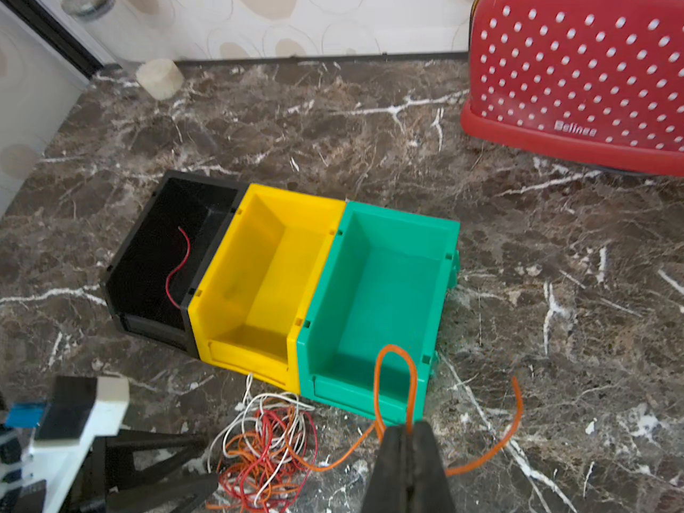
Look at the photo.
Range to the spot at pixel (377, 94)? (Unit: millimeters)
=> Roughly 528 mm.
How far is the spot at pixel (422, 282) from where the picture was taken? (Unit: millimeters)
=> About 394 mm.
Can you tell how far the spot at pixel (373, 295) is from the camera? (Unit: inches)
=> The depth is 16.1 in.
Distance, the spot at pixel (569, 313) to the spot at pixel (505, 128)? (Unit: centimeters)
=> 21.1 cm
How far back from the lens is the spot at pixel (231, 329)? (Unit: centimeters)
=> I'd say 43.0 cm.
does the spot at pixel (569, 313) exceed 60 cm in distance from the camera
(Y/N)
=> N
